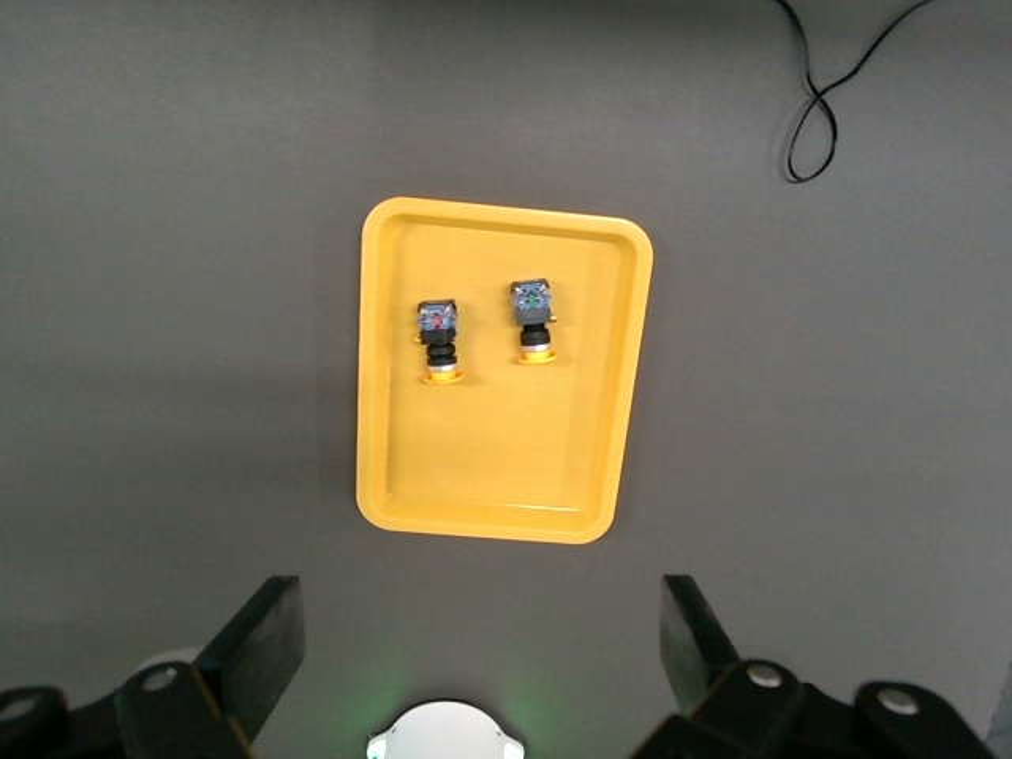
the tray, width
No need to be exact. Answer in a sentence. The real-world width of the tray is close to 27cm.
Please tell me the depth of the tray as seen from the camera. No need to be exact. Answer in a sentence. From where the picture was taken, the tray is about 65cm away.
